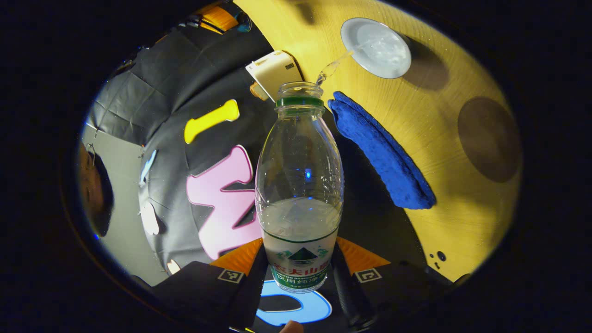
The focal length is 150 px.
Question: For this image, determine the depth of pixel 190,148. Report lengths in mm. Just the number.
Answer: 537

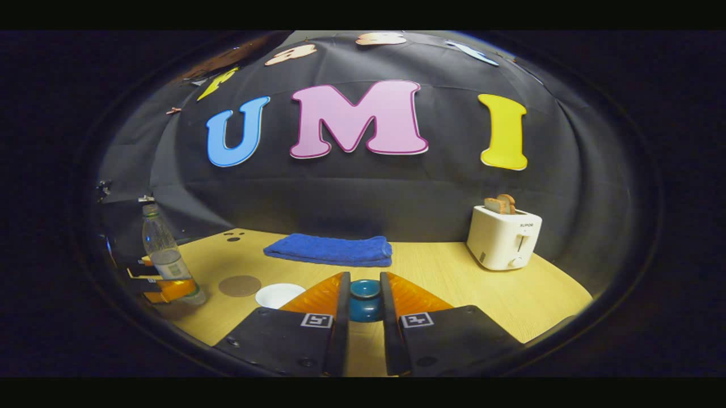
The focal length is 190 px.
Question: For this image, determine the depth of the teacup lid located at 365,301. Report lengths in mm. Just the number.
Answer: 110

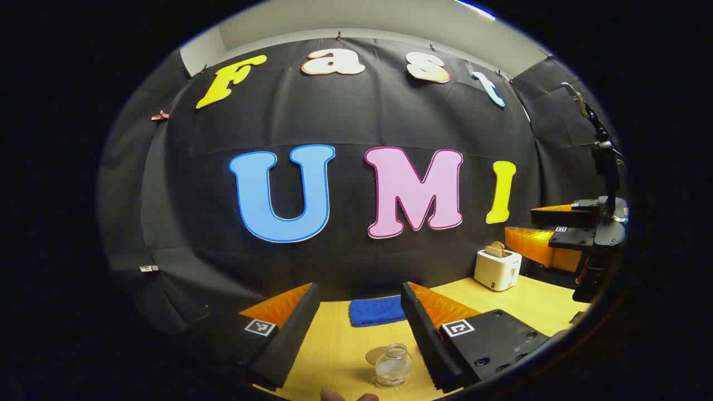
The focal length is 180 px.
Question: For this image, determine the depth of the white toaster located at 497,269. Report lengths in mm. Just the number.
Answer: 468

